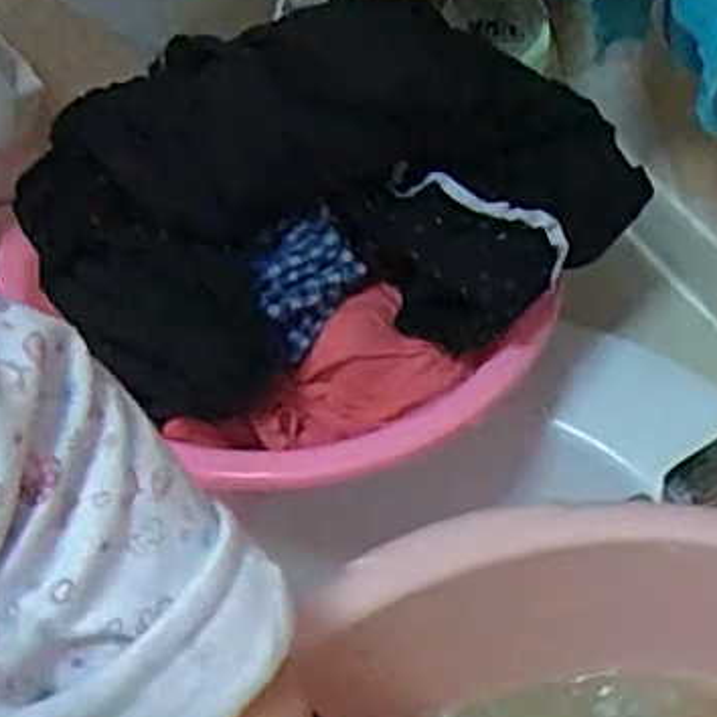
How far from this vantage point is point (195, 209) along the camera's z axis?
2.075 feet

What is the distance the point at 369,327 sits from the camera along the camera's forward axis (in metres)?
0.65

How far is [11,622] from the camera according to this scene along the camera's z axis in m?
0.33

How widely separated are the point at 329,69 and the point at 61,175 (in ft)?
0.52

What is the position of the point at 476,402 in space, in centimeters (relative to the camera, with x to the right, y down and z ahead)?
(6.6, 2.4, 63.0)

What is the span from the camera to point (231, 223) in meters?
0.64

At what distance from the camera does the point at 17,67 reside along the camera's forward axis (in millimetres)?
654

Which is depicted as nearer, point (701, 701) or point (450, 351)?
point (701, 701)

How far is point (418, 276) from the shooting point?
0.62m

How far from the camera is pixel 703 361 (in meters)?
0.79

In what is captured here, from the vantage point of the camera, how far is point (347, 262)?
648 millimetres

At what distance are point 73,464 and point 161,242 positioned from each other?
327 mm

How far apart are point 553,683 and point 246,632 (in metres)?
0.26

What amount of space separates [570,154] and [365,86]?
12.4cm

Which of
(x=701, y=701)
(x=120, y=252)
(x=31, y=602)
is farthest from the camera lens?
(x=120, y=252)

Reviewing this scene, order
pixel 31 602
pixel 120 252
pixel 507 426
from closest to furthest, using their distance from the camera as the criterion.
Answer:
1. pixel 31 602
2. pixel 120 252
3. pixel 507 426

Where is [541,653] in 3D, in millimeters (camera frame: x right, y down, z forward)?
(87, 140, 546)

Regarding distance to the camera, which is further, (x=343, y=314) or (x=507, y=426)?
(x=507, y=426)

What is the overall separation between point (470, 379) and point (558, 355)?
6.54 inches

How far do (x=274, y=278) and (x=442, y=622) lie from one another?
212 mm

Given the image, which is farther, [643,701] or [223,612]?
[643,701]

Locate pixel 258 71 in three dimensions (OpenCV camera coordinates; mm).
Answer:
(-56, -160, 633)

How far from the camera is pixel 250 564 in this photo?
1.168 ft
